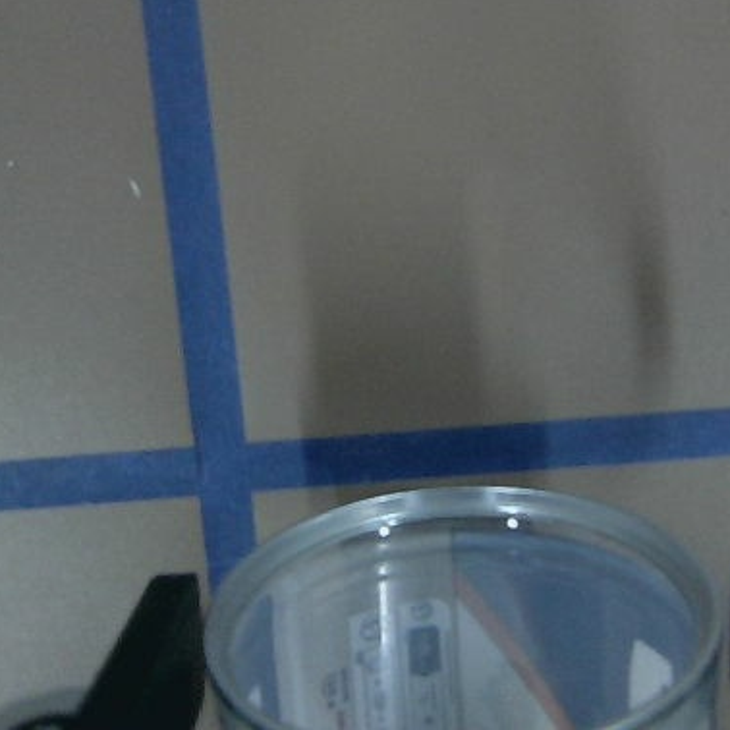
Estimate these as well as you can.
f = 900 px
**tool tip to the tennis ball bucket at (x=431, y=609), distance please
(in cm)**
roughly 0.8 centimeters

